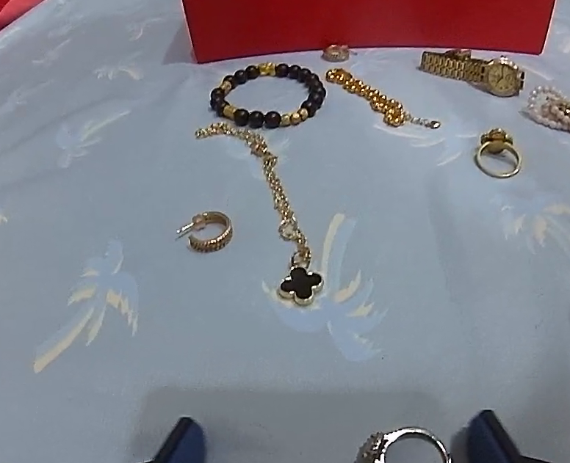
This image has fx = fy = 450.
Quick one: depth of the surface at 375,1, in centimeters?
25.1

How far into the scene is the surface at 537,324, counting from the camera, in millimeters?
128

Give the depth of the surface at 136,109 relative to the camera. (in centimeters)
25.0

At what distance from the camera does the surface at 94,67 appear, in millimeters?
311

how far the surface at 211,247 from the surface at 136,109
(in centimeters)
13.1

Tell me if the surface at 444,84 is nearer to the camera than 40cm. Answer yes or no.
yes

